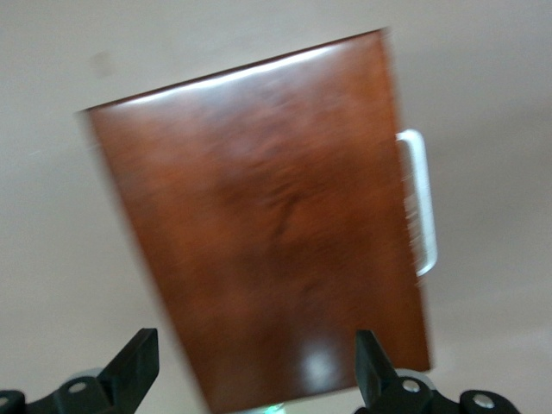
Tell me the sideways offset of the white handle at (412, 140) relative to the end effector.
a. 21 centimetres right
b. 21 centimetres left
a. 21 centimetres right
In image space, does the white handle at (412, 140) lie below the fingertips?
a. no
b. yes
a. no
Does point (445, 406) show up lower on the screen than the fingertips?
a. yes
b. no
a. yes
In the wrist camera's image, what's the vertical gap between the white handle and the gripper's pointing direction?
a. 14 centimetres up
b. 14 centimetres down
a. 14 centimetres up
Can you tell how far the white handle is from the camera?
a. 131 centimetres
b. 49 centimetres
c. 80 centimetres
b. 49 centimetres
